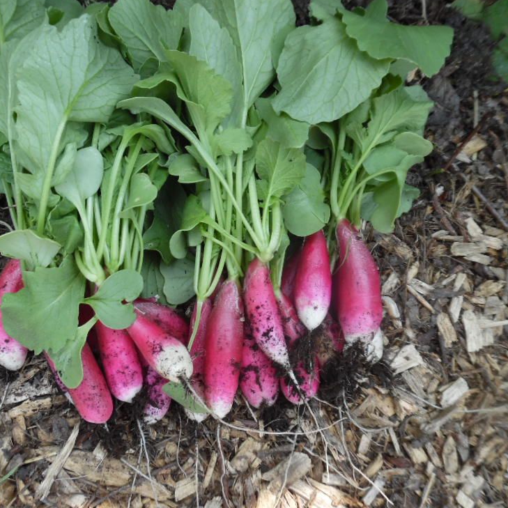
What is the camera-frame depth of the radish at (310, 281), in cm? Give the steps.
Opposite edges: (312, 234), (312, 330)
Real span across the view ≈ 5.2 cm
Span in the image = 330 − 234 = 96 px
Focal length ≈ 520 px
Distance from the camera = focal length × real span ÷ span in the image = 520 × 5.2 ÷ 96 = 28.2 cm
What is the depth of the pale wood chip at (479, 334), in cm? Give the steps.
Opposite edges: (471, 310), (471, 353)
Real span across the view ≈ 2.5 cm
Span in the image = 353 − 310 = 43 px
Distance from the camera = focal length × real span ÷ span in the image = 520 × 2.5 ÷ 43 = 30.2 cm
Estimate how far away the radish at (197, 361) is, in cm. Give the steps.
Opposite edges: (203, 303), (199, 423)
Real span across the view ≈ 6.7 cm
Span in the image = √((203 − 199)² + (423 − 303)²) = 120 px
Distance from the camera = focal length × real span ÷ span in the image = 520 × 6.7 ÷ 120 = 29.0 cm
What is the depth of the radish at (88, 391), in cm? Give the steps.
Opposite edges: (46, 353), (105, 423)
Real span across the view ≈ 4.9 cm
Span in the image = √((105 − 46)² + (423 − 353)²) = 92 px
Distance from the camera = focal length × real span ÷ span in the image = 520 × 4.9 ÷ 92 = 27.7 cm
